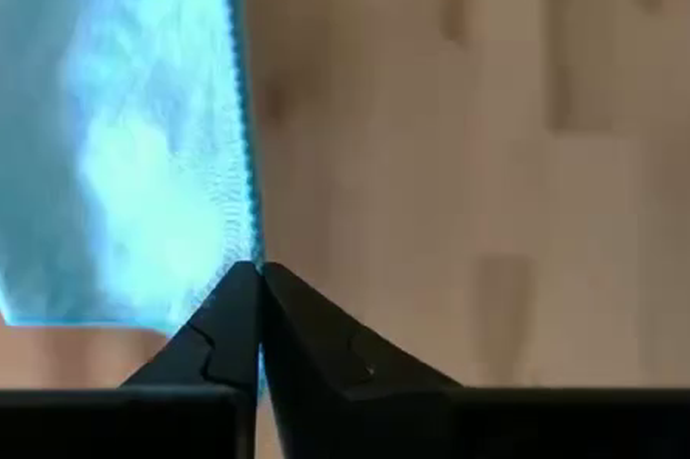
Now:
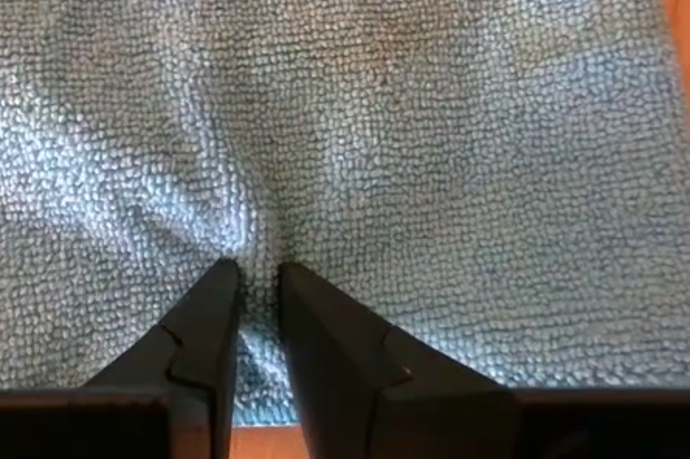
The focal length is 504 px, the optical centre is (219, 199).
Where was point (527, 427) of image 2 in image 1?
on the gripper
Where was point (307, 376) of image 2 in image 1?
on the gripper
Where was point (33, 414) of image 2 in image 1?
on the gripper
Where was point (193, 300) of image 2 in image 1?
on the gripper
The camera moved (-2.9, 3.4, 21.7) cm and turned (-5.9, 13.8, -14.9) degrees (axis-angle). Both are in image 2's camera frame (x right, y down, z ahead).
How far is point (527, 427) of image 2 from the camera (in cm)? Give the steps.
In image 1: it moves with the camera, so can't triangulate
Depth ≈ 3.5 cm
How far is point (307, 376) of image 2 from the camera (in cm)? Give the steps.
In image 1: it moves with the camera, so can't triangulate
Depth ≈ 8.4 cm
